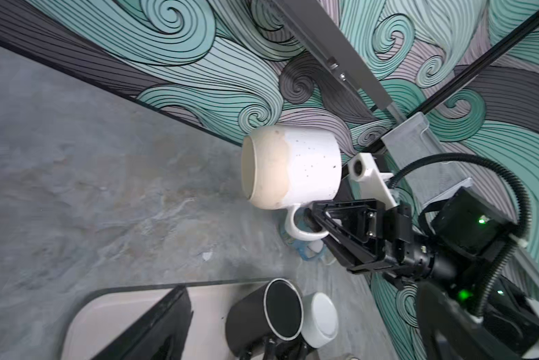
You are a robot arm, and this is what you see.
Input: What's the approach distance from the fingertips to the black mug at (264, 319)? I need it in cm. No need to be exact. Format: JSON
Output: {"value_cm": 13}
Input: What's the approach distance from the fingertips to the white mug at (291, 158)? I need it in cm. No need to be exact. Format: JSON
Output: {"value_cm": 15}
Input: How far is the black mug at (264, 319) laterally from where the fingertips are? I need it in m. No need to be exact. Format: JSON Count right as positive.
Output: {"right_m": -0.05}
